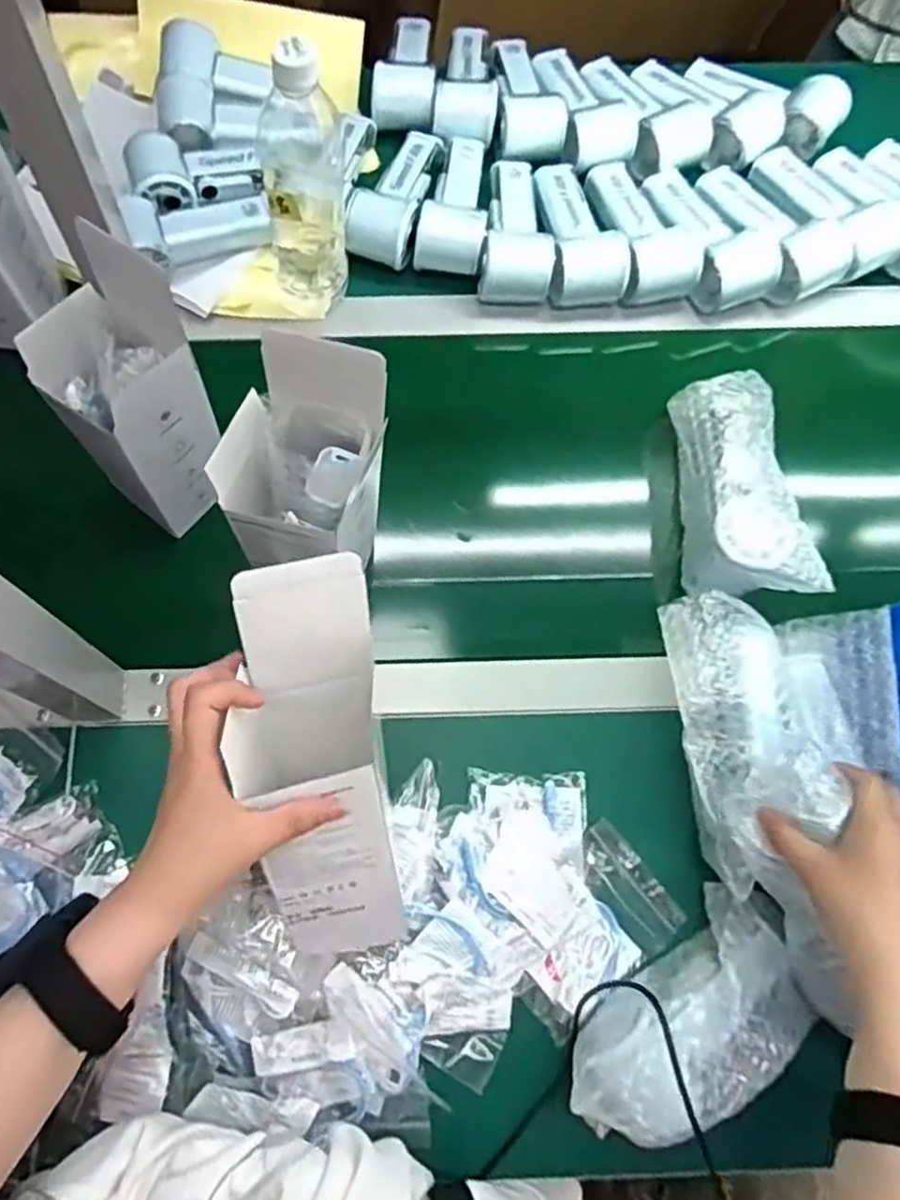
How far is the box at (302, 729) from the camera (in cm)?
40.3
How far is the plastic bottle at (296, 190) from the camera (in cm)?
57.7
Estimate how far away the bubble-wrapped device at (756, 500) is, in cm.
58.7
